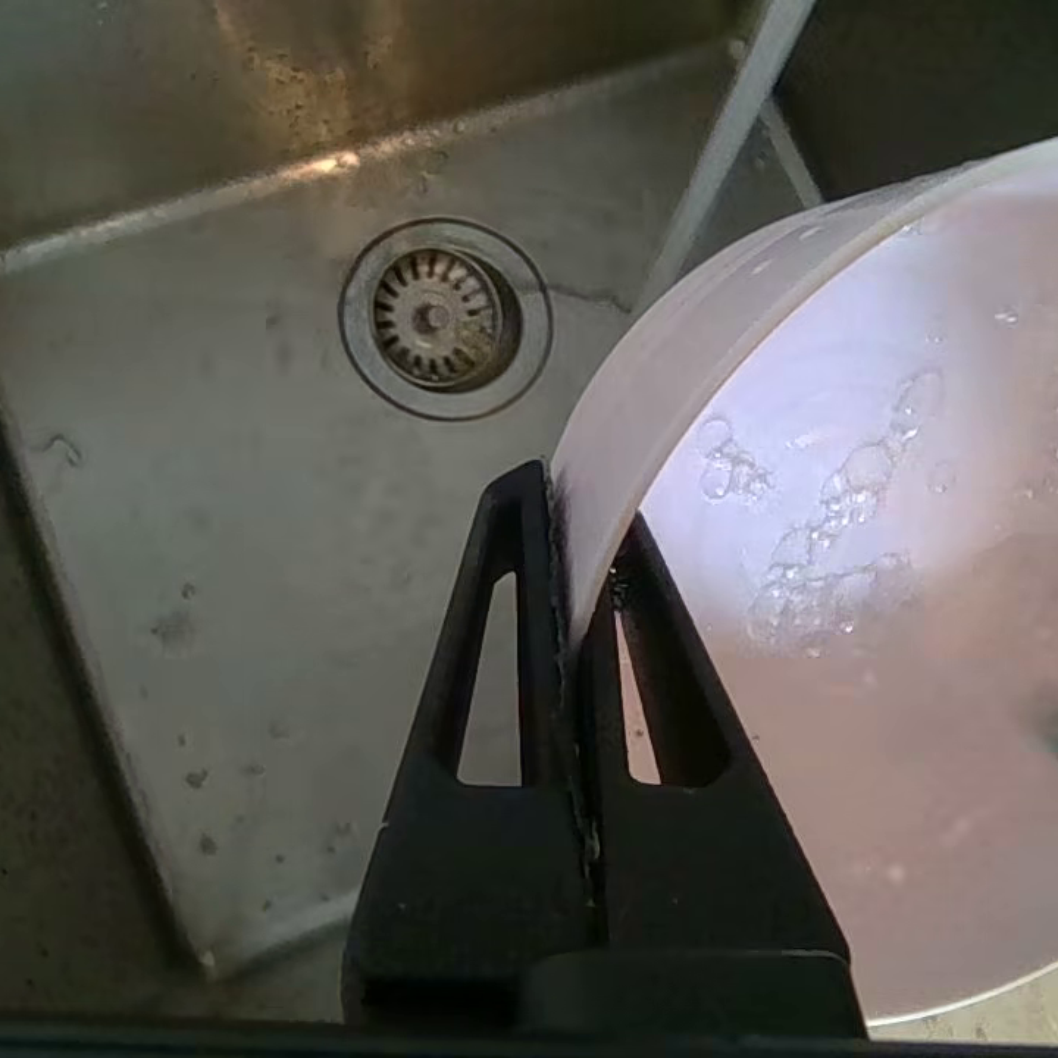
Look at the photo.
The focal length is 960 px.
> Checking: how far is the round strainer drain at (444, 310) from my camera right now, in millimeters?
528 millimeters
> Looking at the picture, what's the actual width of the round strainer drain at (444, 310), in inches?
4.6 inches
